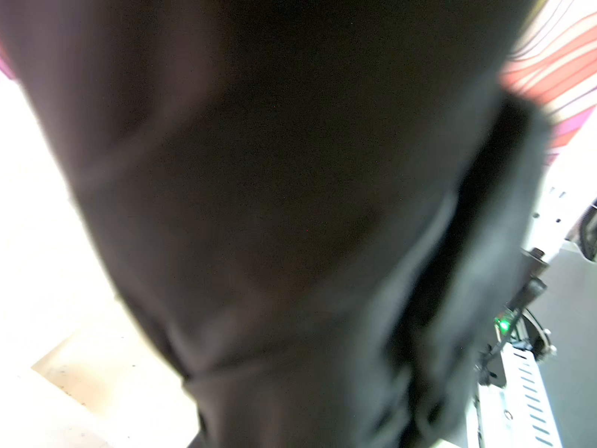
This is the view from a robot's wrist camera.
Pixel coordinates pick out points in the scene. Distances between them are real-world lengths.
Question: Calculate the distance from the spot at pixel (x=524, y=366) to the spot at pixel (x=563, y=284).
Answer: Roughly 0.235 metres

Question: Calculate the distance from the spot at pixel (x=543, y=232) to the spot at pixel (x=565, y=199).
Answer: Roughly 0.039 metres

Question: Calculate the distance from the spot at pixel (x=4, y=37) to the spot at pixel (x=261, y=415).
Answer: Roughly 0.083 metres

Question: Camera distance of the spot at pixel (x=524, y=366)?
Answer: Roughly 0.353 metres

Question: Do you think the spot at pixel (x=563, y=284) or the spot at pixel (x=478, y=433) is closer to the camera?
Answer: The spot at pixel (x=478, y=433)

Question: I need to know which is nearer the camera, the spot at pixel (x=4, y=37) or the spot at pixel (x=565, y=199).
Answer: The spot at pixel (x=4, y=37)

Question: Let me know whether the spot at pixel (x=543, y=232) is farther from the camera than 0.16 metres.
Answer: Yep

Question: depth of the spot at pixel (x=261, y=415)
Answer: Roughly 0.056 metres

